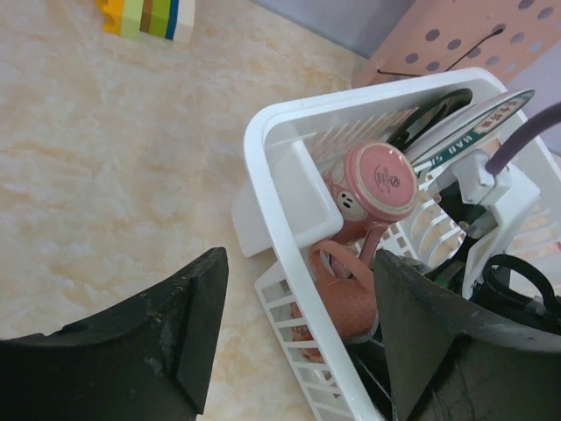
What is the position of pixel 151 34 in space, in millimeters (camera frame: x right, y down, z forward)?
(-156, -213, 464)

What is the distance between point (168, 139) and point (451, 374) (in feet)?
1.321

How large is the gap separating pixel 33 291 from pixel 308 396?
272 millimetres

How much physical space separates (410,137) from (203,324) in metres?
0.361

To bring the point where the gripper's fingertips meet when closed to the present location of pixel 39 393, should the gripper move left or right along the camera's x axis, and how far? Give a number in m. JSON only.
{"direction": "left", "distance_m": 0.038}

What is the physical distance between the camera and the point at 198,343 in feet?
0.356

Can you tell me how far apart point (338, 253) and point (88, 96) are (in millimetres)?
307

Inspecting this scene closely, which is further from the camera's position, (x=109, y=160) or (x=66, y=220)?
(x=109, y=160)

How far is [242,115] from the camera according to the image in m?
0.478

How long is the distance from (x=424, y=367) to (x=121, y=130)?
0.398 meters

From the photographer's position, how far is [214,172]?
17.06 inches

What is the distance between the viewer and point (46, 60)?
1.314 ft

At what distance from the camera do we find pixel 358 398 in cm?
25.2

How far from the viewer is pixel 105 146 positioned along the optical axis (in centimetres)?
39.4

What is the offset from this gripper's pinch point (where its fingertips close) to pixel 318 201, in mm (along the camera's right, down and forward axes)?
(28, -28, 196)

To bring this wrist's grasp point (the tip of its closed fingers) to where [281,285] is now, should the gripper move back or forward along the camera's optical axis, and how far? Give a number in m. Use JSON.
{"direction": "forward", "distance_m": 0.190}

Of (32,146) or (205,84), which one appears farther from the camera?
(205,84)

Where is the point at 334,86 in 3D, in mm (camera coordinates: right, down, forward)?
(82, -187, 567)

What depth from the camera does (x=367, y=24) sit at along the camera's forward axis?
0.605m

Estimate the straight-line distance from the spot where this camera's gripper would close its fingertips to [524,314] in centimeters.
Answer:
15.5

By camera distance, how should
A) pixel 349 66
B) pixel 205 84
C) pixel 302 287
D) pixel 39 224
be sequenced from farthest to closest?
pixel 349 66 > pixel 205 84 > pixel 39 224 > pixel 302 287

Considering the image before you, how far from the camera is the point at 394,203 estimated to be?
1.159 feet

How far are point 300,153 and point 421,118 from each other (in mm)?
153

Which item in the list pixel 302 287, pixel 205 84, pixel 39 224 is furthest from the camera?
pixel 205 84

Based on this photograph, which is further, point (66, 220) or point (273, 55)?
point (273, 55)

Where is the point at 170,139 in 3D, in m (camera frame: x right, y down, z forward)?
(-0.122, -0.078, 0.426)

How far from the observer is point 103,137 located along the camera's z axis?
397 mm
